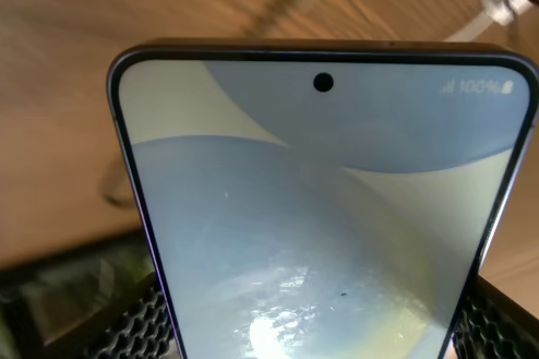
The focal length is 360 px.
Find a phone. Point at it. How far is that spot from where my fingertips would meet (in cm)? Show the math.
Where the fingertips would meet: pixel (299, 293), depth ~ 9.5 cm
Phone: pixel (322, 154), depth ~ 7.0 cm
Ahead = object depth - fingertip depth = 7.0 - 9.5 = -2.5 cm
Right of the fingertips ~ 0.5 cm
Down from the fingertips ~ -3.6 cm
Straight-line distance = sqrt(ahead**2 + right**2 + down**2) = sqrt((-2.5)**2 + 0.5**2 + (-3.6)**2) = 4.4 cm
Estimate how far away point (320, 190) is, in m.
0.074
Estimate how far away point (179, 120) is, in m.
0.067
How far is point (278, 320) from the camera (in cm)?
9.4
